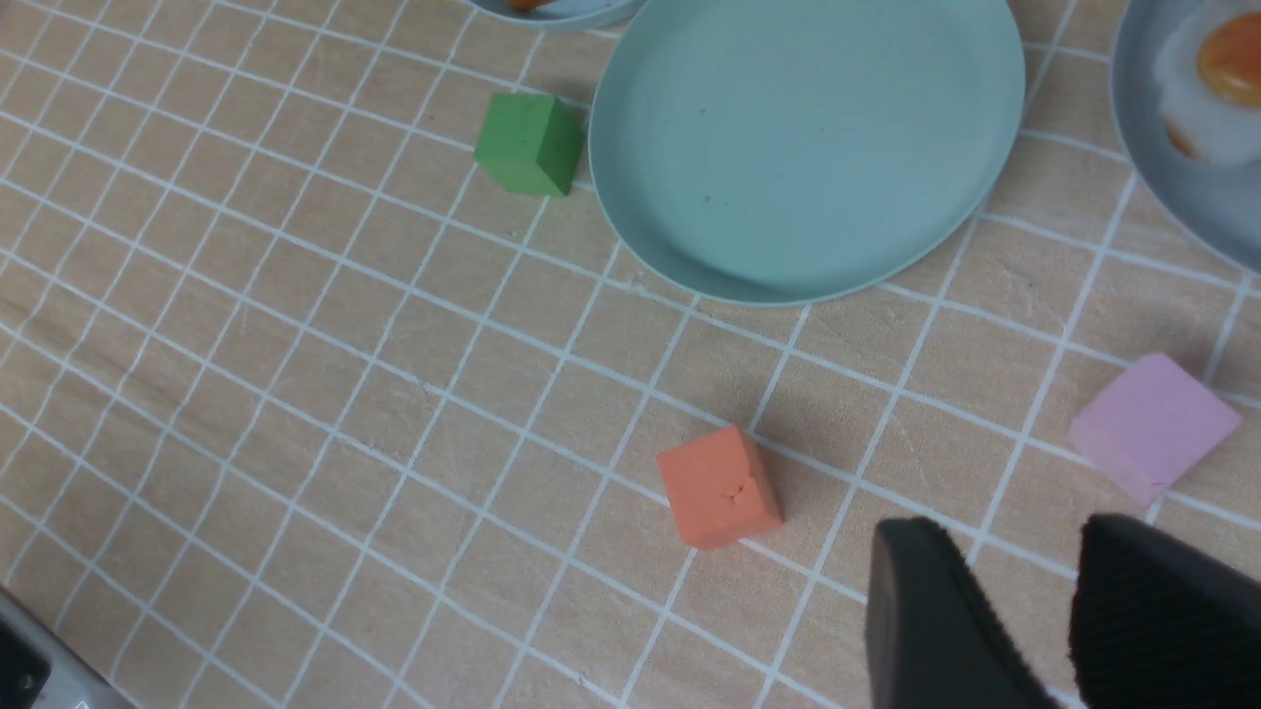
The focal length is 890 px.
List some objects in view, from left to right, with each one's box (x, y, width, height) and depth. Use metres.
1. green cube: [474, 94, 110, 102]; 0.408 m
2. light green plate: [589, 0, 436, 305]; 0.403 m
3. orange cube: [656, 426, 127, 123]; 0.331 m
4. pink cube: [1069, 354, 172, 152]; 0.289 m
5. gray plate: [1111, 0, 150, 272]; 0.327 m
6. fried egg: [1155, 0, 106, 166]; 0.332 m

